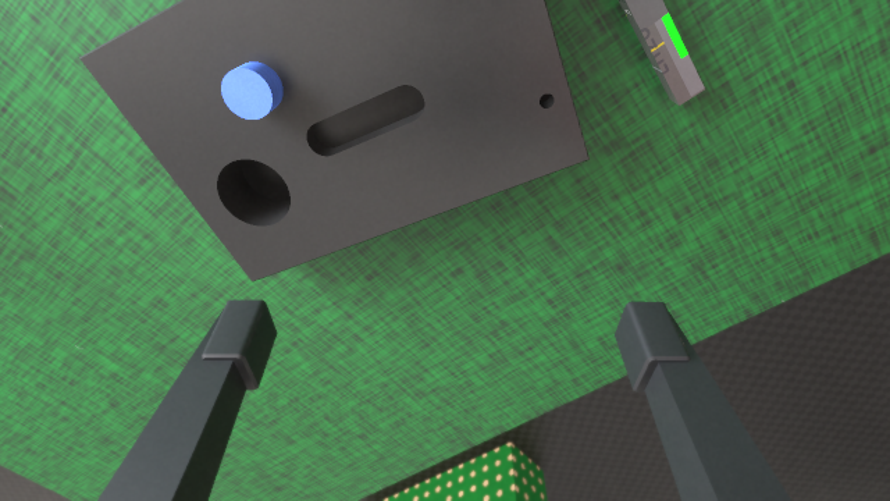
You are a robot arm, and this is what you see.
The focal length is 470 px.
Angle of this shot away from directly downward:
32 degrees
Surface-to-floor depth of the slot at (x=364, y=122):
0.3 in
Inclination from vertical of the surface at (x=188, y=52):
90 degrees
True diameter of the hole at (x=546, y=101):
0.2 in
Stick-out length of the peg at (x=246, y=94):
0.4 in
